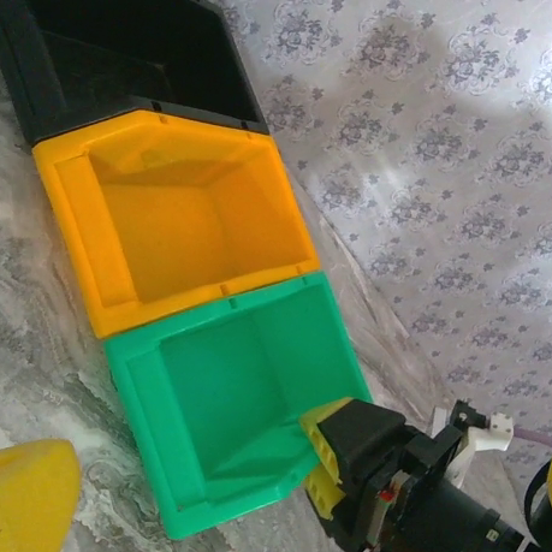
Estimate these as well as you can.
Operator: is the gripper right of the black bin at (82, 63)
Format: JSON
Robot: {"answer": true}
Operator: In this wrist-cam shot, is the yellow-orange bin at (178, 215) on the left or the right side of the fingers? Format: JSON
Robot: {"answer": "left"}
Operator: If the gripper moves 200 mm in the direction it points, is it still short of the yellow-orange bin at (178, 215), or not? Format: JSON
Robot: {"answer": true}
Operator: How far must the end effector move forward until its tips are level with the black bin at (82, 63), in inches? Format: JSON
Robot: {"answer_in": 13.1}
